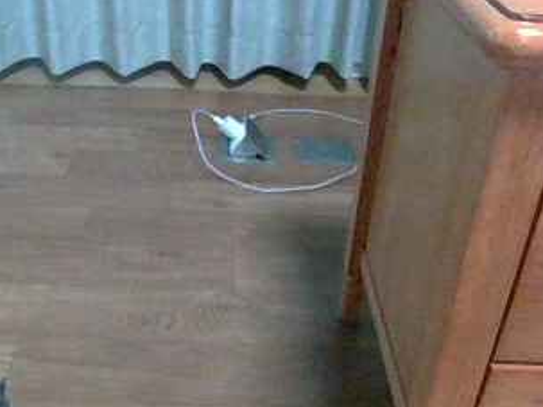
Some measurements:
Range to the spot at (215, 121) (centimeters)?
154.3 centimeters from the camera.

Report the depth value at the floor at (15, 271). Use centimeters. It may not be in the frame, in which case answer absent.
Depth: 103.3 centimeters.

